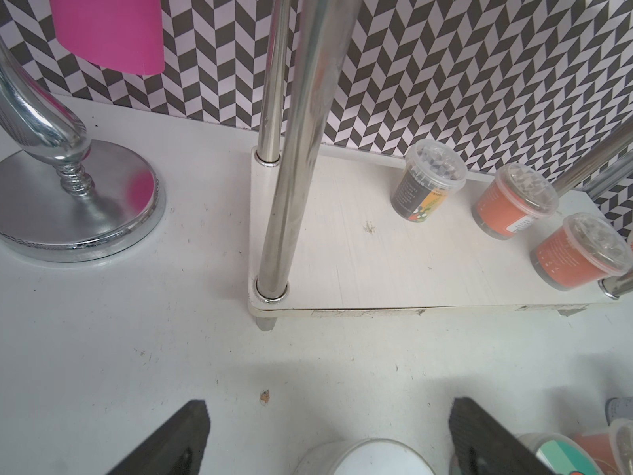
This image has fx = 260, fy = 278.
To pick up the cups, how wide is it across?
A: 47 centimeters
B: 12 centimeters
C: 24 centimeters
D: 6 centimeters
D
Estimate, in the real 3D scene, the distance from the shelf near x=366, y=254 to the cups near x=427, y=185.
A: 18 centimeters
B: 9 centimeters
B
